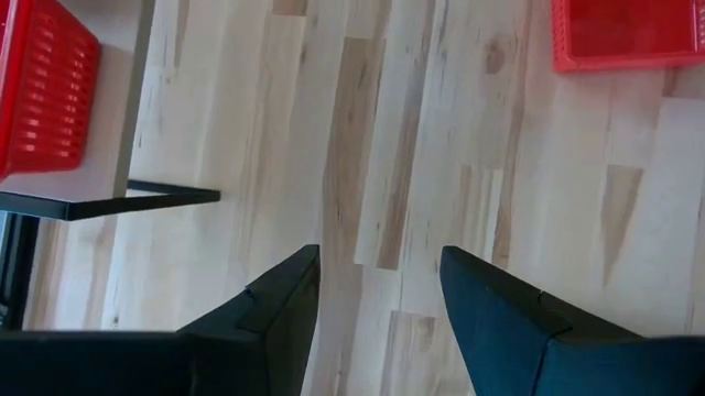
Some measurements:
* **TCP advance needed to reach the red basket at x=50, y=51:** 12 centimetres
* **Up or down in image to aim the gripper at the red basket at x=50, y=51:** Up
* **the red basket at x=50, y=51 left-right relation to gripper:** Left
